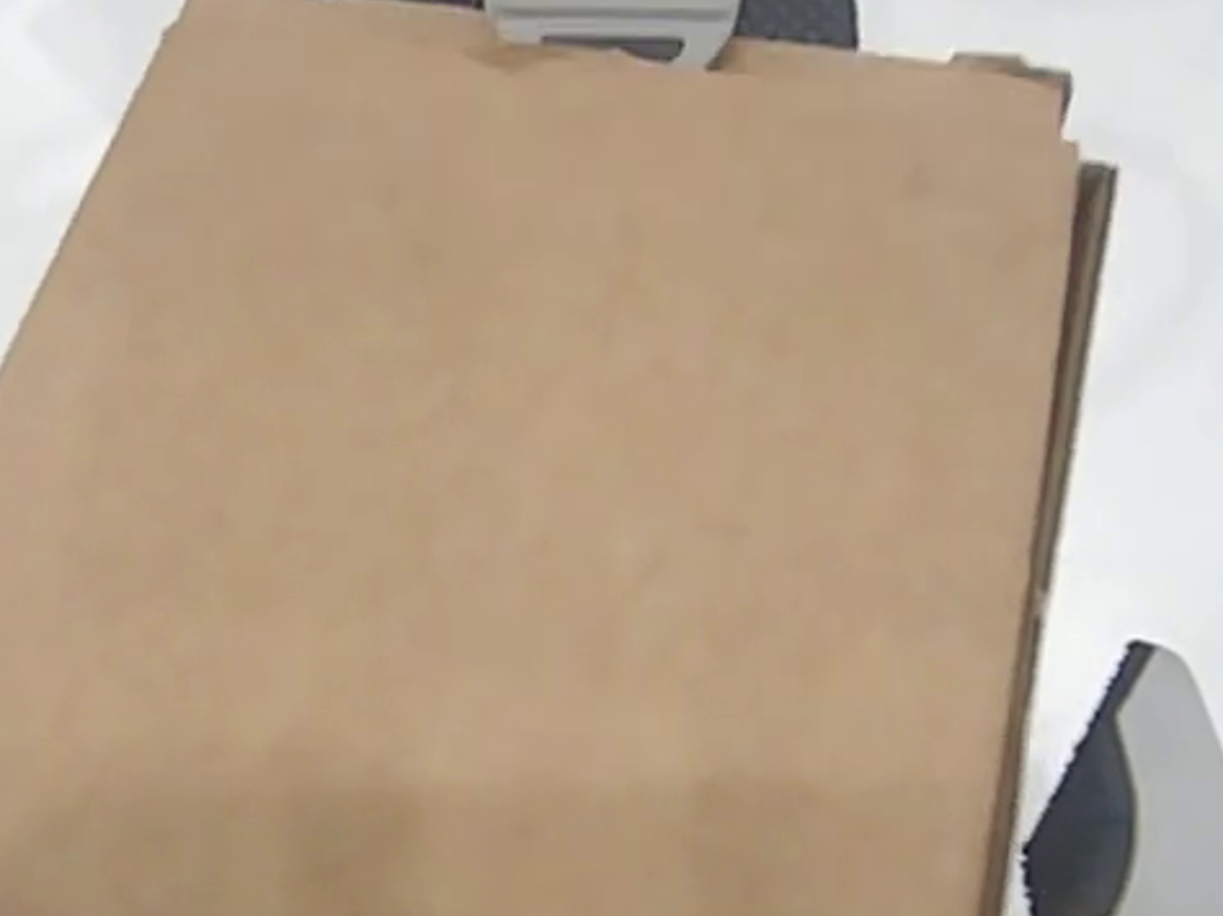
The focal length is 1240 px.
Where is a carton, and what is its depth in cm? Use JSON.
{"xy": [476, 550], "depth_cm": 9.8}
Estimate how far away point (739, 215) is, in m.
0.107
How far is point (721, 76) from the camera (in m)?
0.112
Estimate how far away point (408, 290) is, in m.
0.107
